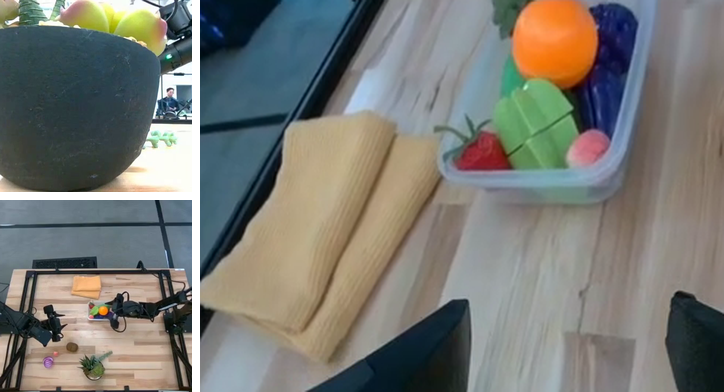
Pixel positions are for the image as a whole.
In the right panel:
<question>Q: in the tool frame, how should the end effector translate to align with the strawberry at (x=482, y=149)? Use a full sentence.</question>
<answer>The in-plane displacement between the gripper axis and the strawberry at (x=482, y=149) amounts to 0.034 m left and 0.007 m up.</answer>
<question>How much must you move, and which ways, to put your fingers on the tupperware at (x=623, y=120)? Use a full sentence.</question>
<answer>In gripper coordinates, the offset from the fingertips to the tupperware at (x=623, y=120) is 0.044 m right, 0.027 m up and 0.167 m forward.</answer>
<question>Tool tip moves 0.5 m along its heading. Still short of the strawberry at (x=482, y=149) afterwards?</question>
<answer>no</answer>
